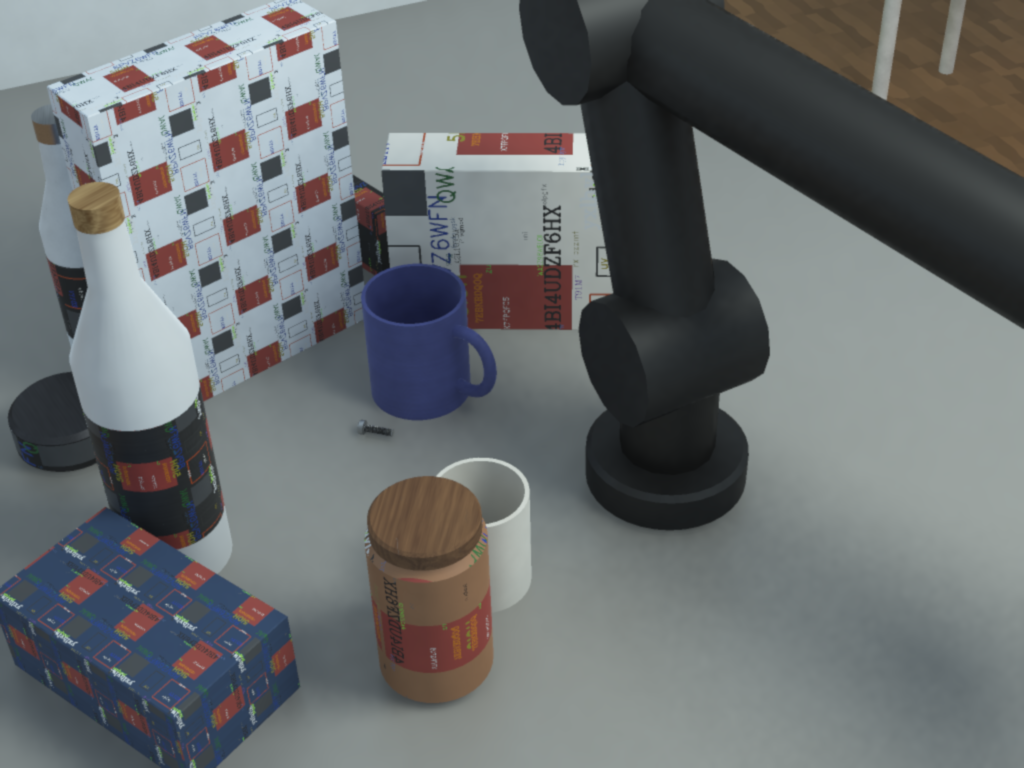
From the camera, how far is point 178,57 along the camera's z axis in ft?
3.509

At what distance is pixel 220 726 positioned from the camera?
925 millimetres

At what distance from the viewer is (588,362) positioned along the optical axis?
1062 millimetres

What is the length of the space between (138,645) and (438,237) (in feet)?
1.419

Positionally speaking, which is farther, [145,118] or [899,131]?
[145,118]

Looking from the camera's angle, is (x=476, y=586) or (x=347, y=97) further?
(x=347, y=97)

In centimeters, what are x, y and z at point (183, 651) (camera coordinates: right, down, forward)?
(-19.9, 16.2, 92.0)

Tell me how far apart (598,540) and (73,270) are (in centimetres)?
44.9

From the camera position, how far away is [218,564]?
1.061 m

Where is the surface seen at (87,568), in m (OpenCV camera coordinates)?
(-0.273, 0.119, 0.974)

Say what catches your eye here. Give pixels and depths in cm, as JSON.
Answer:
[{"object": "box", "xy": [500, 222], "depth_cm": 119.9}]

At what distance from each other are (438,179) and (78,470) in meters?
0.353

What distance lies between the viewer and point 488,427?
1175 mm

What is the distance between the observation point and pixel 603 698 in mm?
973

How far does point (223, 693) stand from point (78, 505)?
0.888 feet

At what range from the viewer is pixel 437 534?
895mm

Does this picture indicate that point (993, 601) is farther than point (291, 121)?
No

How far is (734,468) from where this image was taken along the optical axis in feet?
3.551
